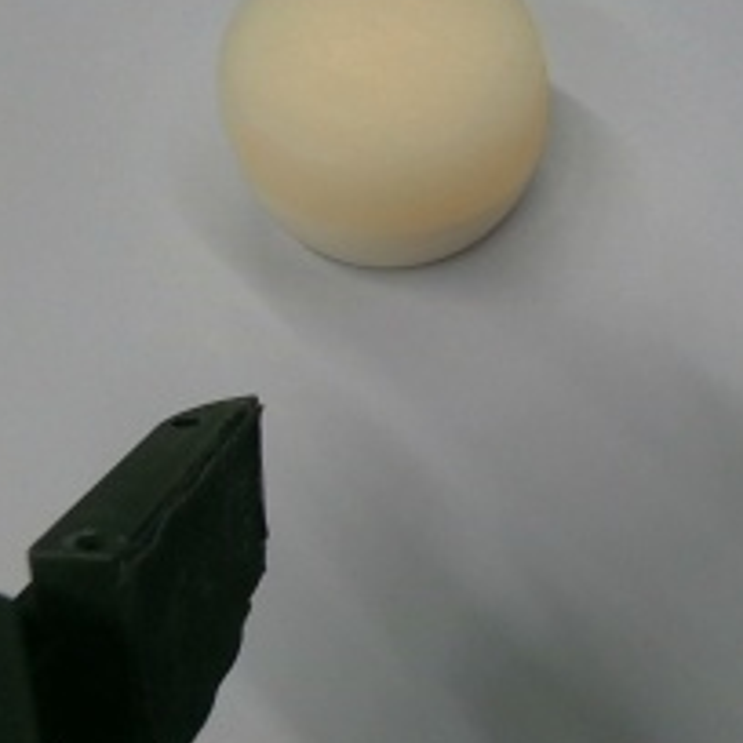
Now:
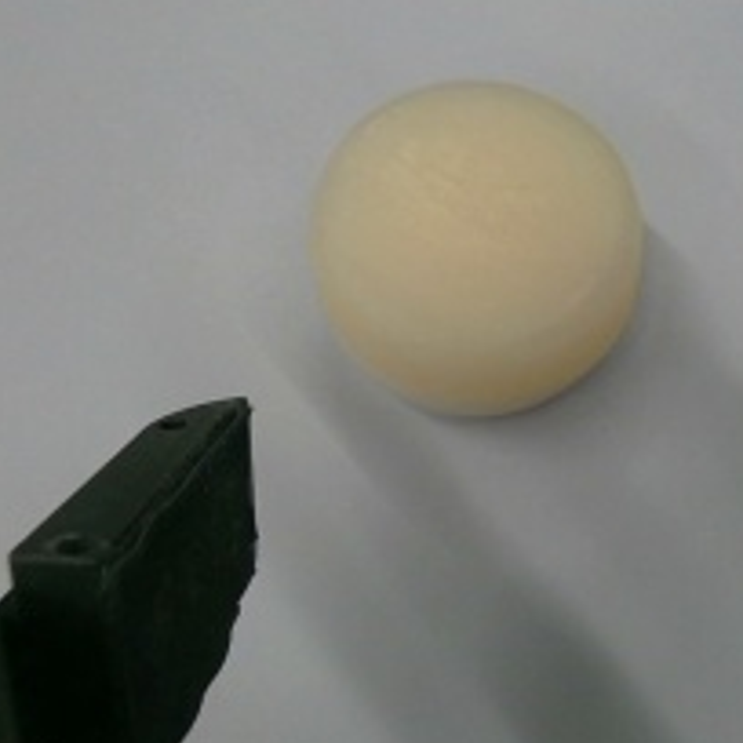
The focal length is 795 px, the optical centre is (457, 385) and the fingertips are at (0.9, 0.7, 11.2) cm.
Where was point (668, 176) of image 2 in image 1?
[576, 46]
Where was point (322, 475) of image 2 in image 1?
[280, 371]
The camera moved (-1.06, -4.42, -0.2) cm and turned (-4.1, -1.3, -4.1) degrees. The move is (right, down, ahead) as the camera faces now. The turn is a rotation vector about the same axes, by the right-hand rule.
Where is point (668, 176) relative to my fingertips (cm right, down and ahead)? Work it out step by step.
Match in image 1: (576, 46)
Lens distortion: small
Without the rotation = (576, 46) rotated by (4.1, 1.3, 4.1) degrees = (626, -14)
Shift in y = -14 - 176 = -190 px
Pixels from centre = -14 - 385 = -399 px
Depth = (focal length * move down - pixels from centre * move ahead) / shift = (795 * (-4.42) - (-399) * (-0.2)) / (-190) = (-3513.9 - 79.8) / (-190) = -3593.7 / (-190) = 18.9 cm
Right of the camera = (x - centre x) * depth / focal length = (668 - 457) * 18.9 / 795 = 5.0 cm
Down from the camera = (y - centre y) * depth / focal length = (176 - 385) * 18.9 / 795 = -5.0 cm
From the fingertips = (right, down, depth) - fingertips = (5.0, -5.0, 18.9) - (0.9, 0.7, 11.2) = (4.1, -5.7, 7.7) cm
Would closing now pinch that exact spot? no
